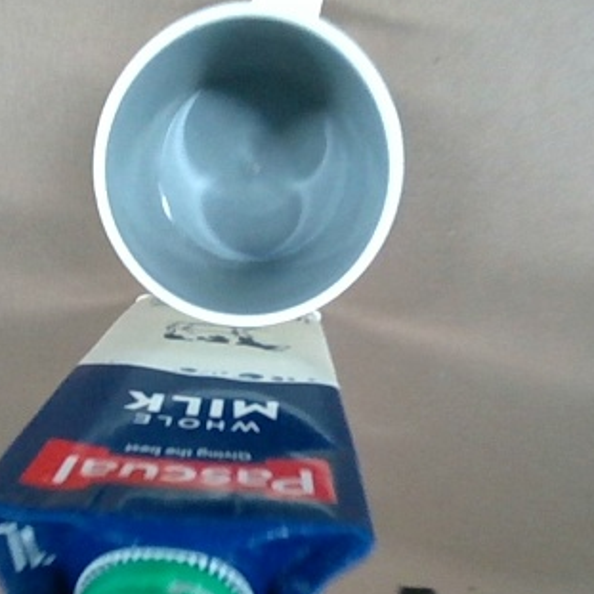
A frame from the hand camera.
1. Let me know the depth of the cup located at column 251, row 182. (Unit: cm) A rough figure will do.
About 27 centimetres.
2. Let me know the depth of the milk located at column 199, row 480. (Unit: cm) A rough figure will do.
About 13 centimetres.
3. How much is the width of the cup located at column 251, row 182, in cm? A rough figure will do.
Around 8 centimetres, I'd say.
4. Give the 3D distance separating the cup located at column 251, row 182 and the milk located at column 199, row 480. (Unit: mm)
About 170 millimetres.
